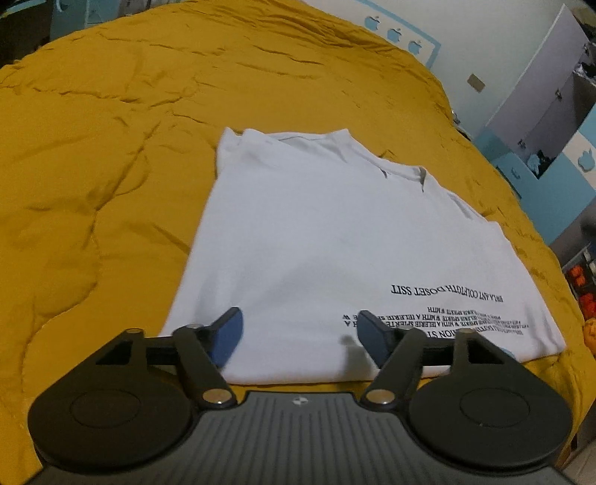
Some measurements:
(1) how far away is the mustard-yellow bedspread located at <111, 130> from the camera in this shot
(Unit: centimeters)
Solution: The mustard-yellow bedspread located at <111, 130> sits about 25.7 cm away.
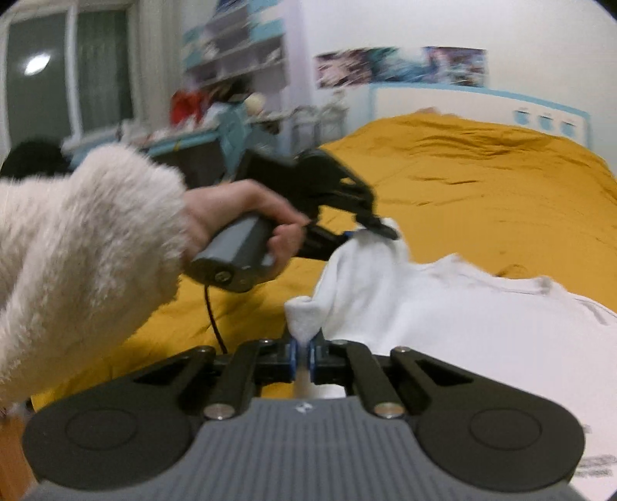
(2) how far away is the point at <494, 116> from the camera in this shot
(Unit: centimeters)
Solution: The point at <494, 116> sits about 146.7 cm away.
